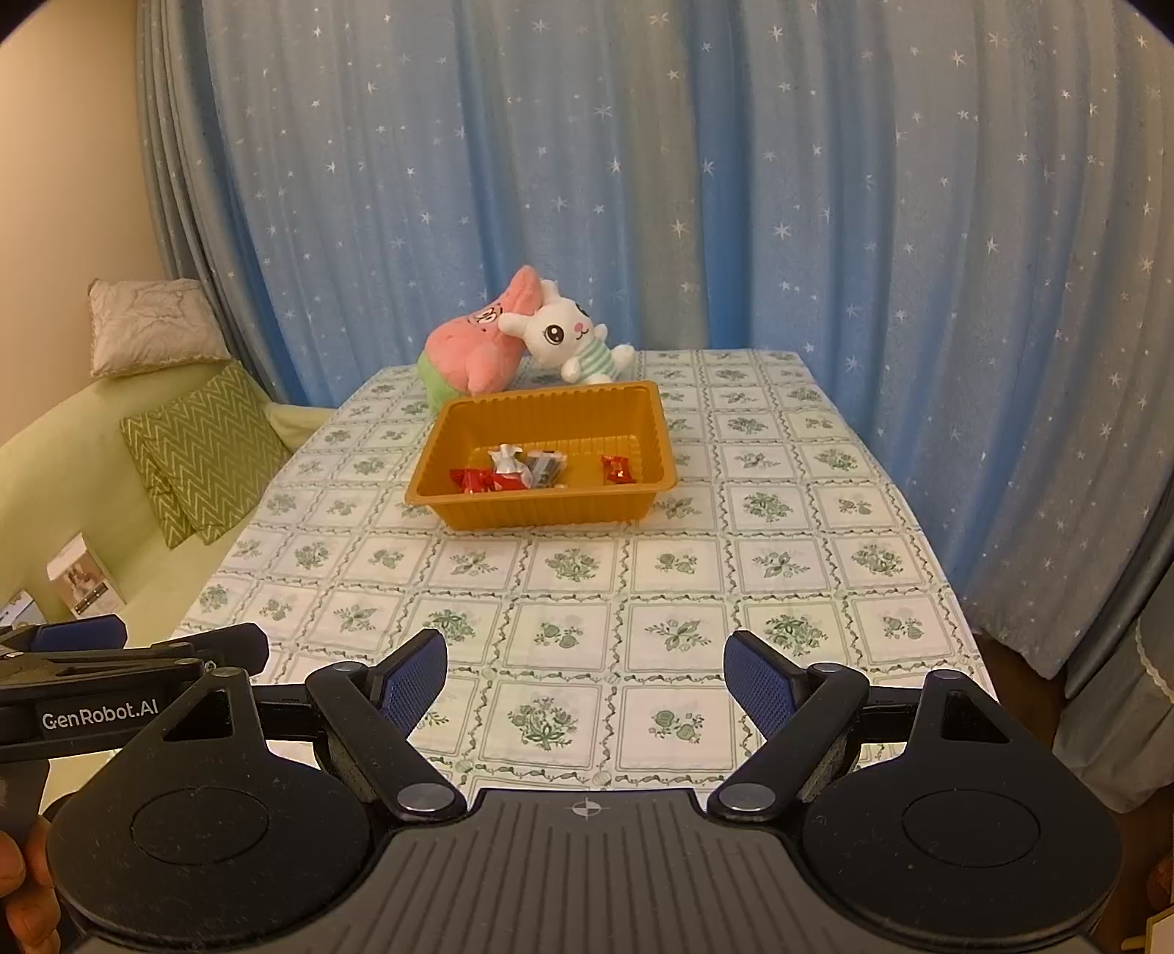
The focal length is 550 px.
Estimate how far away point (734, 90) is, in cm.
71.1
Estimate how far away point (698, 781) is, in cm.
33.6
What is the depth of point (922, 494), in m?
0.992
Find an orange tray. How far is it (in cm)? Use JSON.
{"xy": [585, 422], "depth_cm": 68.3}
